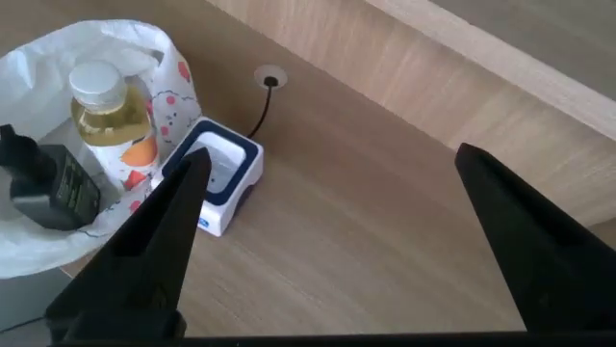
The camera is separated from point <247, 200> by 44 cm.
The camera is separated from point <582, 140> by 40 cm.
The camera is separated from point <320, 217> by 46 cm.
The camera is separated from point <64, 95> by 42 cm.
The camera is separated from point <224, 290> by 38 cm.
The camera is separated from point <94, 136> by 29 cm.
